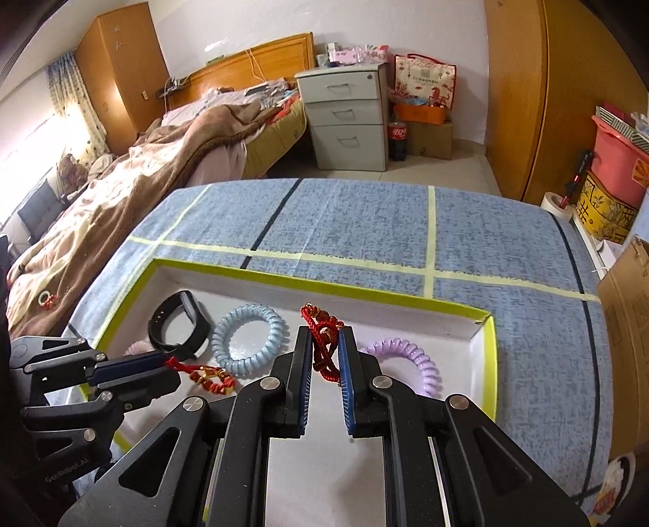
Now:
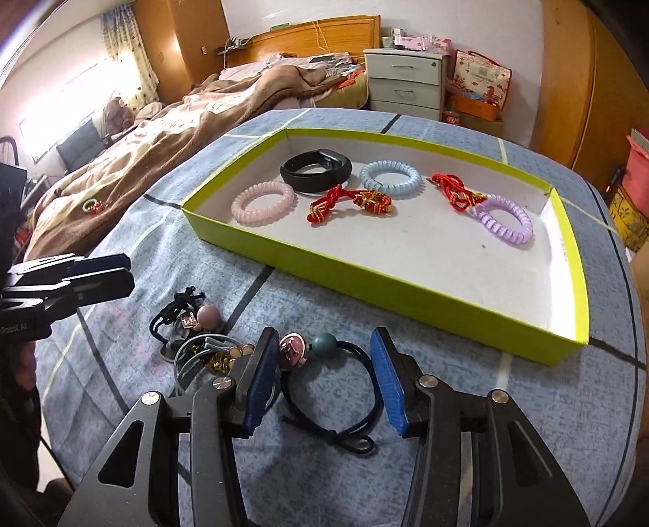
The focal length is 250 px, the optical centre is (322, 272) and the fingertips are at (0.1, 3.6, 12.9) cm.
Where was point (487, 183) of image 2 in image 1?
[389, 318]
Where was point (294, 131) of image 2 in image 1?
[162, 261]
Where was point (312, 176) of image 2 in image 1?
[167, 348]
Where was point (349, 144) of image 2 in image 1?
[212, 278]
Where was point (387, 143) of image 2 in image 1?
[245, 277]
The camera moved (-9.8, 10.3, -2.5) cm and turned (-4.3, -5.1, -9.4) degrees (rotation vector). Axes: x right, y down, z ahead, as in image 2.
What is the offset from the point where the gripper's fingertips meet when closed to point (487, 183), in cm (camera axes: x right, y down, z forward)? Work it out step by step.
Same point in image 1: (389, 318)
Lens distortion: too large to triangulate
Estimated depth ≈ 17.4 cm
Right of the camera ≈ 14.4 cm
Down from the camera ≈ -7.8 cm
From the fingertips = (right, down, depth) - fingertips = (14.4, -7.8, 17.4) - (0.1, 3.6, 12.9) = (14.3, -11.4, 4.5) cm
Would the fingertips close on that exact spot? no
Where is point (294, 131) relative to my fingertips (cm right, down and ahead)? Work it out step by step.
Same point in image 1: (162, 261)
Lens distortion: too large to triangulate
Estimated depth ≈ 23.7 cm
Right of the camera ≈ -3.1 cm
Down from the camera ≈ -15.2 cm
From the fingertips = (right, down, depth) - fingertips = (-3.1, -15.2, 23.7) - (0.1, 3.6, 12.9) = (-3.2, -18.8, 10.8) cm
Would the fingertips close on that exact spot? no
